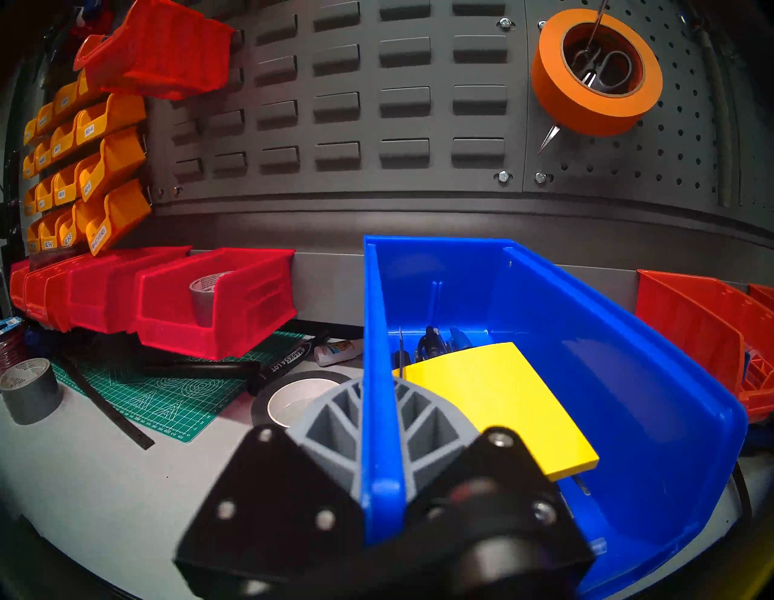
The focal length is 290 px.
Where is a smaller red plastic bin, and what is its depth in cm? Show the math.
Location: (254, 296)
Endpoints: (138, 303), (292, 303)
Size in pixels = 292 - 138 = 154 px
Actual size ≈ 15.1 cm
Depth = focal length · actual size / size in pixels = 290 · 15.1 / 154 = 28.4 cm
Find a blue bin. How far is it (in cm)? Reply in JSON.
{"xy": [600, 350], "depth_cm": 12.5}
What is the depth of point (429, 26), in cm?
25.0
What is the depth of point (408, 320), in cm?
22.0
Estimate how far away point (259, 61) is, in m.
0.297
